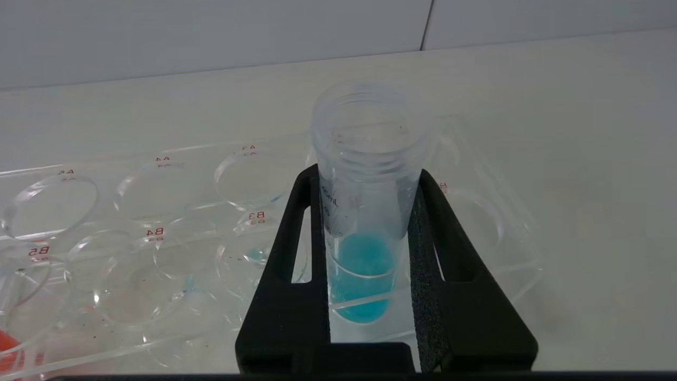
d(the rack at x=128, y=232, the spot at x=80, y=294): 0.042 m.
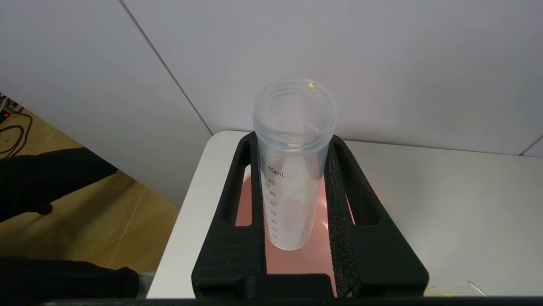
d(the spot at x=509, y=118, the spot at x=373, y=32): 0.175 m.
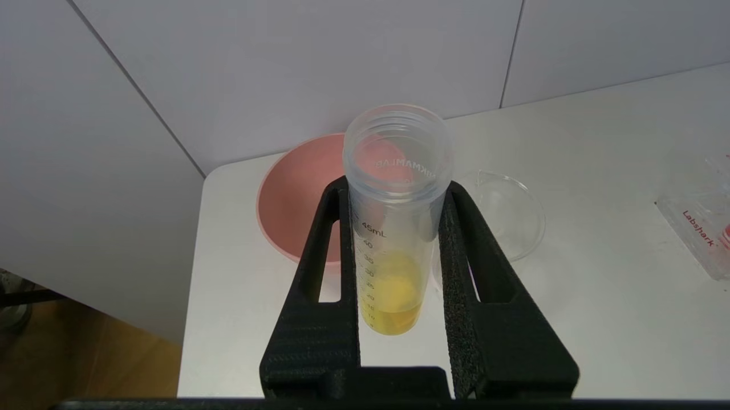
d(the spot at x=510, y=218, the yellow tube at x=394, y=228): 0.318 m.
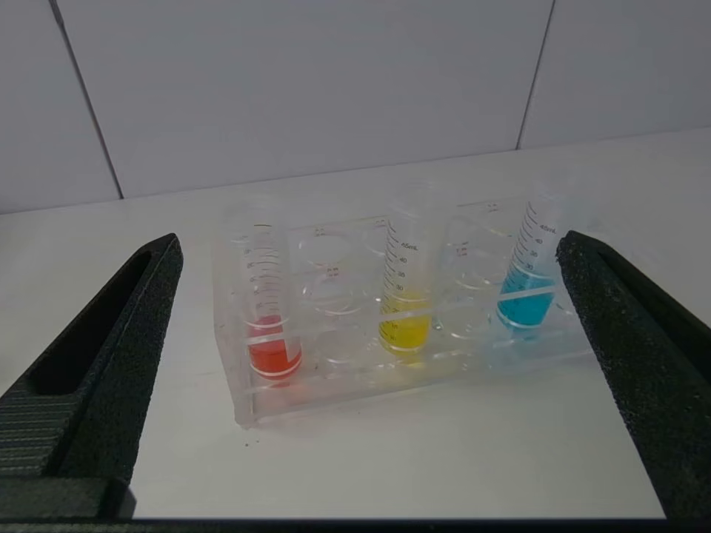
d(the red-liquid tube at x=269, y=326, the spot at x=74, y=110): 0.271 m.
